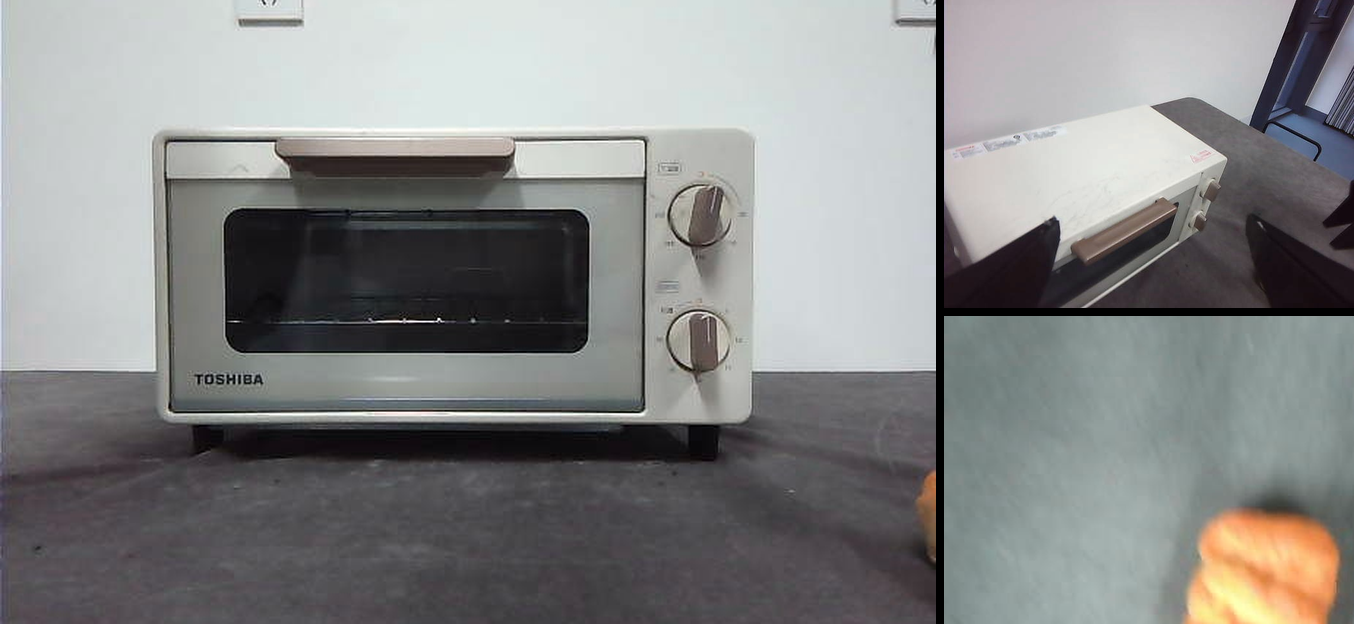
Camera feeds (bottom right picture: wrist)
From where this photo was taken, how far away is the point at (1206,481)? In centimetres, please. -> The camera is 29.5 centimeters from the point at (1206,481).
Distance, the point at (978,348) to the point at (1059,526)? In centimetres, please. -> roughly 11.8 centimeters
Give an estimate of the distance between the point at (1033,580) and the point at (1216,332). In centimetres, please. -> 15.5 centimeters or so.
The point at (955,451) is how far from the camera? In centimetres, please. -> About 34.1 centimeters from the camera.
